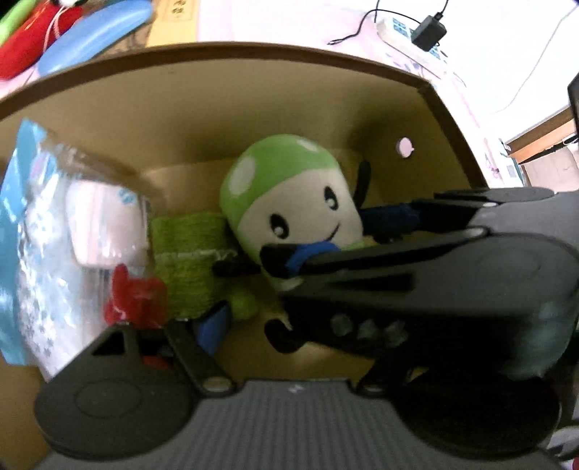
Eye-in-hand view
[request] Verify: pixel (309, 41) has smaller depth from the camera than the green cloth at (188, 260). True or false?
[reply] false
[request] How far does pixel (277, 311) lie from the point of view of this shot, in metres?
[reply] approx. 0.190 metres
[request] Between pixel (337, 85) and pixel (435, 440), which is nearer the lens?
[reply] pixel (435, 440)
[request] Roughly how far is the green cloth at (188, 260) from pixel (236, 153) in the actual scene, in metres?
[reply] approx. 0.099 metres
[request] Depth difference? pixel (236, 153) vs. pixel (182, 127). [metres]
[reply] approx. 0.056 metres
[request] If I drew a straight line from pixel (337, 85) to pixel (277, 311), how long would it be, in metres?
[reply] approx. 0.165 metres
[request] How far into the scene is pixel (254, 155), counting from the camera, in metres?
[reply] approx. 0.154 metres
